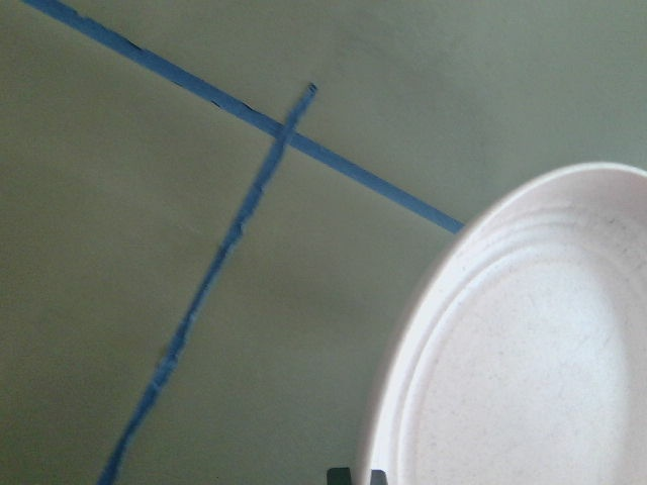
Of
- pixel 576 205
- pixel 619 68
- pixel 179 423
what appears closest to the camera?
pixel 576 205

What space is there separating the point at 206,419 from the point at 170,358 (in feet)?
0.162

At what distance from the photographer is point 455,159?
13.65 inches

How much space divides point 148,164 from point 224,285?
89mm

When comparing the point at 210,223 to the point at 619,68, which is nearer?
the point at 210,223

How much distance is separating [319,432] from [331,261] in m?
0.124

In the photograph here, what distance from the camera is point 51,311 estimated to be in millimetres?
277

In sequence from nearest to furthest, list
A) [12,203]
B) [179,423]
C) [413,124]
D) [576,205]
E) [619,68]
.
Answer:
[576,205] → [12,203] → [179,423] → [413,124] → [619,68]

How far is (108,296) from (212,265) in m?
0.064

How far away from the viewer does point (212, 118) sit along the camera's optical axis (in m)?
0.293

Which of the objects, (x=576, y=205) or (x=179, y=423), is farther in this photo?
(x=179, y=423)

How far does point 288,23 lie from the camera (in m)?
0.300

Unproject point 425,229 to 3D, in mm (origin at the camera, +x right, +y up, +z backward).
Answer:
(74, 11, -345)

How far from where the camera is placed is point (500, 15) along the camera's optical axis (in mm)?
346

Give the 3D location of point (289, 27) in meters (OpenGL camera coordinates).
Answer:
(-0.022, 0.139, -0.301)

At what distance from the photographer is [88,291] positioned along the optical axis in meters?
0.281

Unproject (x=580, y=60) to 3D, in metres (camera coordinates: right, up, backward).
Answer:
(0.203, 0.147, -0.371)

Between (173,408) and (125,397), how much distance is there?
1.19 inches

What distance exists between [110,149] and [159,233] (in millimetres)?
57

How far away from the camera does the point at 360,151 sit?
1.064 ft

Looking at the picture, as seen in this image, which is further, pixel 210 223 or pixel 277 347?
pixel 277 347

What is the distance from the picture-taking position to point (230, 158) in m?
0.298

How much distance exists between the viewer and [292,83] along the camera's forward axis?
30.5 cm
